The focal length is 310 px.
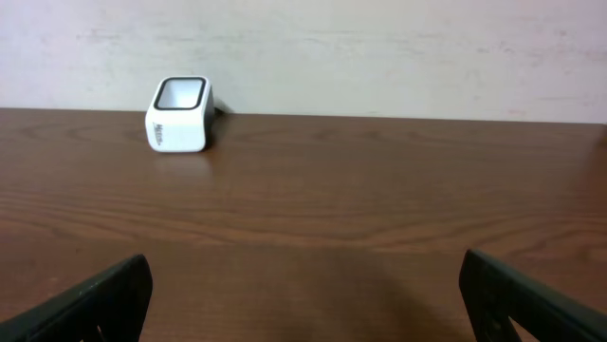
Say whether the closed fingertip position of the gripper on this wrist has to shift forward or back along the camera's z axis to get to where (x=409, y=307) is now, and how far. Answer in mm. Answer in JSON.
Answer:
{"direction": "forward", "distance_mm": 164}

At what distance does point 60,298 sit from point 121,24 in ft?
1.976

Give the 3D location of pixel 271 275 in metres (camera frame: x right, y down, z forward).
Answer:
(-0.027, 0.098, 0.288)

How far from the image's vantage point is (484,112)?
597 millimetres

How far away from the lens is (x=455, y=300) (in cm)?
26.4

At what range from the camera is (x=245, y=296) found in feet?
0.879

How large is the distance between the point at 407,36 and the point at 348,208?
34.3 cm

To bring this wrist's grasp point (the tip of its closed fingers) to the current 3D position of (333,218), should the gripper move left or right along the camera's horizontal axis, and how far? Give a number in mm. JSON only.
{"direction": "right", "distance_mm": 38}

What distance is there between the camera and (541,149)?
19.74 inches

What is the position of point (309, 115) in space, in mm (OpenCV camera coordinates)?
(18, -108, 613)

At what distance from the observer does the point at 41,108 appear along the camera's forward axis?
63.2cm

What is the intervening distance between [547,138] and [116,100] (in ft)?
2.661

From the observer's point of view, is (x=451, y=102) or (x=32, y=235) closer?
(x=32, y=235)

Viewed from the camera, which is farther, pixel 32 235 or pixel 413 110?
pixel 413 110

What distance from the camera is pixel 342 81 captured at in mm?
573

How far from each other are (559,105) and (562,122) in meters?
0.042

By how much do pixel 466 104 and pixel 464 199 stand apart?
11.17 inches

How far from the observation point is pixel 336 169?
17.51 inches

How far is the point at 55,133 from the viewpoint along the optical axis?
1.777 ft

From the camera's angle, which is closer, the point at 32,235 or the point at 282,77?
the point at 32,235

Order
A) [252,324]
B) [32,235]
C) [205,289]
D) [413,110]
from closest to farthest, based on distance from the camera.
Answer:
[252,324], [205,289], [32,235], [413,110]

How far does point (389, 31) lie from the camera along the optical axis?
1.724 feet

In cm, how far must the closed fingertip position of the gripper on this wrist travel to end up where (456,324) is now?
21.6

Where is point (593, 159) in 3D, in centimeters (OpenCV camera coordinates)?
(45.7, -1.7, 47.6)

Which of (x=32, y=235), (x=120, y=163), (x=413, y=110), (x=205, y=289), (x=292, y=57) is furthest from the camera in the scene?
(x=413, y=110)

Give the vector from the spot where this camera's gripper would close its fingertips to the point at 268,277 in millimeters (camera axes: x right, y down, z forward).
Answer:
(-29, 65, 190)

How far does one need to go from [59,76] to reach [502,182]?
78.9cm
